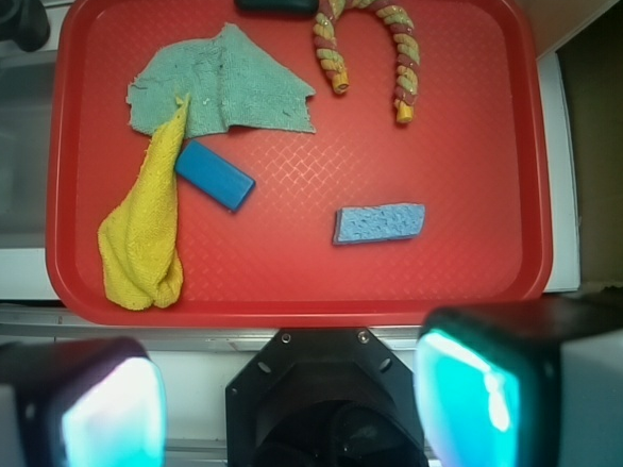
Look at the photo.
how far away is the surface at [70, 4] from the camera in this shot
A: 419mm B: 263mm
B: 263mm
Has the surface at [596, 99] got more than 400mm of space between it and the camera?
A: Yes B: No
B: No
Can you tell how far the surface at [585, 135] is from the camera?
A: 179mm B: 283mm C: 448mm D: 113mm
B: 283mm
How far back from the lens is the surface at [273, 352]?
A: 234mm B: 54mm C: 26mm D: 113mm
A: 234mm
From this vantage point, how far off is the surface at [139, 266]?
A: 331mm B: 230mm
B: 230mm
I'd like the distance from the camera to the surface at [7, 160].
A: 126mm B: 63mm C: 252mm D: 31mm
C: 252mm
